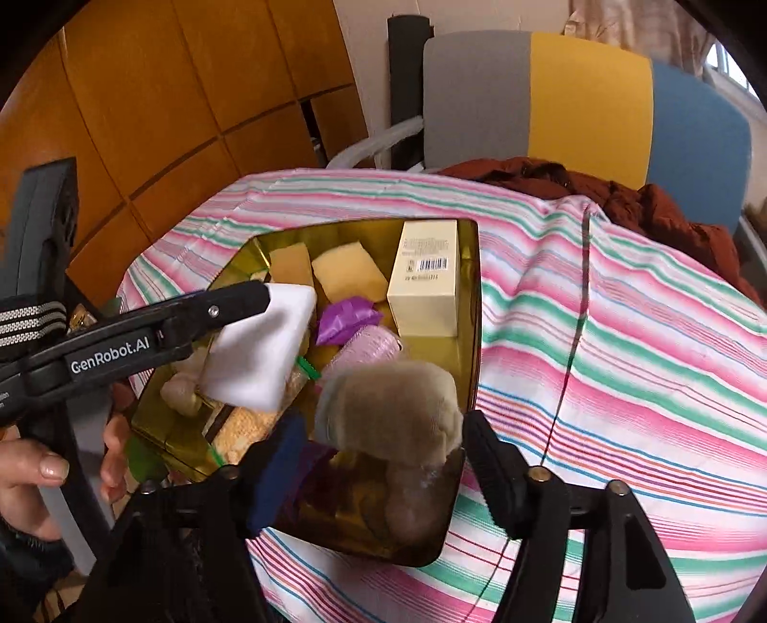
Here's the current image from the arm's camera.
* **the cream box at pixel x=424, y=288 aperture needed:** 2.0 inches
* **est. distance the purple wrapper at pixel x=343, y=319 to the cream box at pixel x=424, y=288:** 2.6 inches
